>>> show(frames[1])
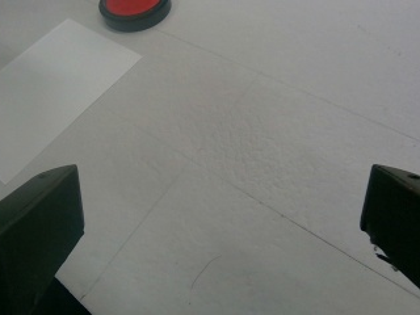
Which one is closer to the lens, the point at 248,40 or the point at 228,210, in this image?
point at 228,210
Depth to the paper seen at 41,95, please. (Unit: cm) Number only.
23.3
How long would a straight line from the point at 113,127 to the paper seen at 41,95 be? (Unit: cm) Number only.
7.9
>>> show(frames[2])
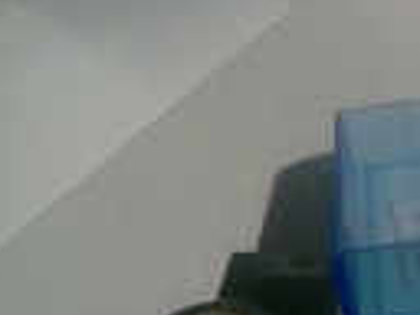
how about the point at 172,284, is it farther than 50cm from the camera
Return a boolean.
False
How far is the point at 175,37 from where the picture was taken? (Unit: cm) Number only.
27.2
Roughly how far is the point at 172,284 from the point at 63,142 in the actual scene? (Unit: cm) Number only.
7.2
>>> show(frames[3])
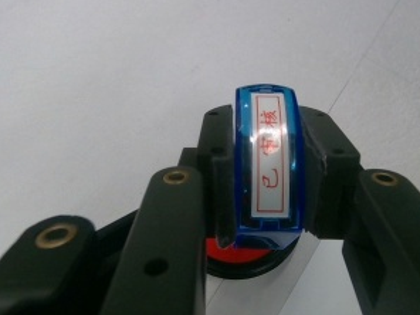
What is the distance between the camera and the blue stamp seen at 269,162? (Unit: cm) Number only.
9.7
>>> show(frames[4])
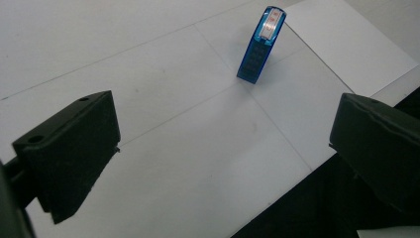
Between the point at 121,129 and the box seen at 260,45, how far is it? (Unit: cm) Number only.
13.8
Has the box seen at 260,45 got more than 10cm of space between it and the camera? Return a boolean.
True
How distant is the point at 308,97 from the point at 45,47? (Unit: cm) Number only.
26.9
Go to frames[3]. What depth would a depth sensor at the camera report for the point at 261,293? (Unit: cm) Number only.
14.7
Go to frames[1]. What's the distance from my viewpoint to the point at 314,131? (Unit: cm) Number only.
19.9
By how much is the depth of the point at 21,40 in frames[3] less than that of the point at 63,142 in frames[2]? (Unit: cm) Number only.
4.9
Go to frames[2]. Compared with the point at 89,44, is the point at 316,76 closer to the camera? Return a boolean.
True
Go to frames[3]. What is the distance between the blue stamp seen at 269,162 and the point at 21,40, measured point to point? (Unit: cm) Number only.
19.2
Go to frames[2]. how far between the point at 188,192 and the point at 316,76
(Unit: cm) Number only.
5.8
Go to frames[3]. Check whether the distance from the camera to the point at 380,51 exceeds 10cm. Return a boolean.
True
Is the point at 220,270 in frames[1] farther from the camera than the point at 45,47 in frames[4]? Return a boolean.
False
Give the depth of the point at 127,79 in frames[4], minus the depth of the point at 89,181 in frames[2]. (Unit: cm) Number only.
-3.9
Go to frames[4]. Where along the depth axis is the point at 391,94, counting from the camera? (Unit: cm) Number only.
23.1
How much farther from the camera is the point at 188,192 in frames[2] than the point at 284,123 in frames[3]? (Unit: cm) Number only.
13.0
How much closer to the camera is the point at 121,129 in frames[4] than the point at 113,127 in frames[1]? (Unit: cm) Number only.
2.8
